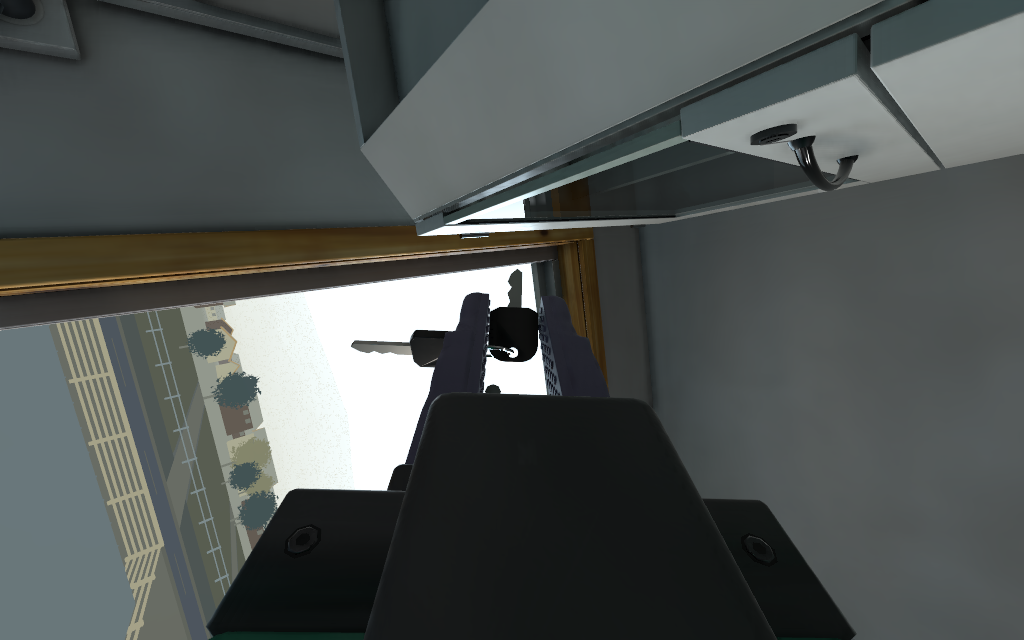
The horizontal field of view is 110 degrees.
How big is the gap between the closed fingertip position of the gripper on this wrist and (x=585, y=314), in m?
0.921

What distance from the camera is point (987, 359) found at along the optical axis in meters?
0.709

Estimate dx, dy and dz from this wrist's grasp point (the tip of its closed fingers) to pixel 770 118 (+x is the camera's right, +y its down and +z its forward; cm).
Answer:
(14.0, -10.6, 3.0)

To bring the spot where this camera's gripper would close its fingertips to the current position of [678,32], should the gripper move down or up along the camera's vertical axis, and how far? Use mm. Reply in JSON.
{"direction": "up", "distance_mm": 145}

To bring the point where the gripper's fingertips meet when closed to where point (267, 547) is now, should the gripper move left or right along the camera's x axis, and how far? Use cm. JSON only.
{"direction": "left", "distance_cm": 3.6}

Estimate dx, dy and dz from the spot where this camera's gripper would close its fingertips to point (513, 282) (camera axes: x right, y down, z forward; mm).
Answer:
(0, -14, 7)

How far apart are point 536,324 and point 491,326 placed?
21 millimetres

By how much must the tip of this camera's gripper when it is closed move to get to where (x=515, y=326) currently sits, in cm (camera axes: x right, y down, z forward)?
(0.1, 0.7, 0.0)

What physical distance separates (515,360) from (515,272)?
4.3 centimetres

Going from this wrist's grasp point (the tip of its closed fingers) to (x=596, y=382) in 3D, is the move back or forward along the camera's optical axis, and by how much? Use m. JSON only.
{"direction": "back", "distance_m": 0.062}

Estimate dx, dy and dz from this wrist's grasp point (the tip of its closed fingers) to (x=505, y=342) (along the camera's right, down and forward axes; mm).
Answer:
(-4, 15, -2)

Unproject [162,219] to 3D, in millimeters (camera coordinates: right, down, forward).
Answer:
(-487, -140, 506)

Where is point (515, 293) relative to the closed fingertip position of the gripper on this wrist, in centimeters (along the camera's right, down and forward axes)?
(0.1, -0.8, 0.6)

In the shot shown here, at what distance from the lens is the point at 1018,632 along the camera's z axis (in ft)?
2.441

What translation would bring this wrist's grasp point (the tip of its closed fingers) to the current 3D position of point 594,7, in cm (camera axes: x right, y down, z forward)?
(4.5, -17.1, 3.5)

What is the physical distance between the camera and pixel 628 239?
1.192m

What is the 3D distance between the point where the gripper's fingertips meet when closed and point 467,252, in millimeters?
717

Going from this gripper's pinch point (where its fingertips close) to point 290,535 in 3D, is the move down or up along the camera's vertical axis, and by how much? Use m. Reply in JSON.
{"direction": "down", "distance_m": 0.036}

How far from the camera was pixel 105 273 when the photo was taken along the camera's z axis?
46.2 centimetres

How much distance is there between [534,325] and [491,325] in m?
0.020
